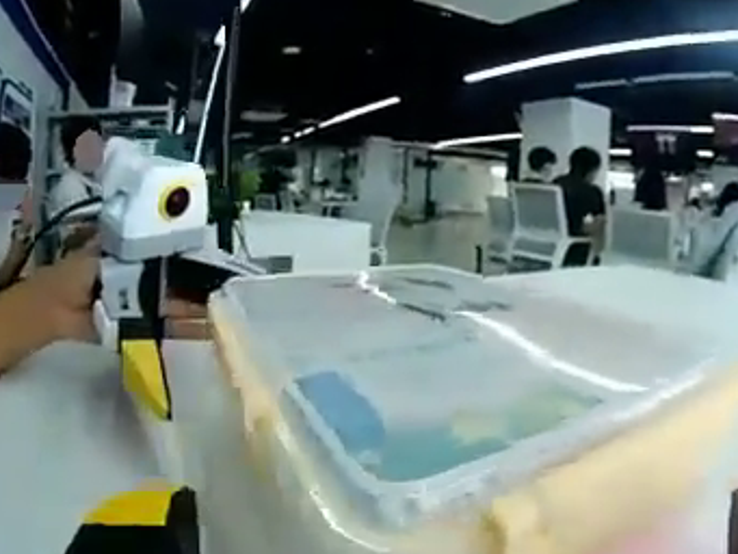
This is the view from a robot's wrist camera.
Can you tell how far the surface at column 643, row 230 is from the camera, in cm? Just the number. 240.6
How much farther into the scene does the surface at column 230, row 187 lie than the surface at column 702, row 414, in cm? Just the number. 77.7
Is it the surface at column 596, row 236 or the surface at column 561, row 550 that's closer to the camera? surface at column 561, row 550
